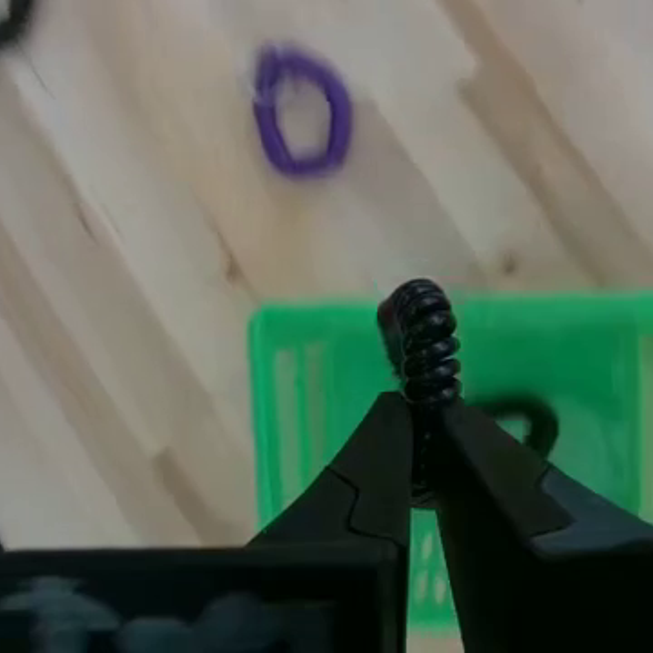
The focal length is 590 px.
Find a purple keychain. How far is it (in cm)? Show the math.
Pixel: (282, 64)
Edge pixels: (302, 53), (302, 176)
Size in the image = 176 - 53 = 123 px
Physical size ≈ 5.2 cm
Depth = focal length × physical size / size in the image = 590 × 5.2 / 123 = 24.9 cm
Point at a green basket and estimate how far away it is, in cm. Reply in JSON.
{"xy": [617, 354], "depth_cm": 23.2}
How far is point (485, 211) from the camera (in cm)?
23.8
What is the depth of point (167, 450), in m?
0.273
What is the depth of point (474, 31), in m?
0.235
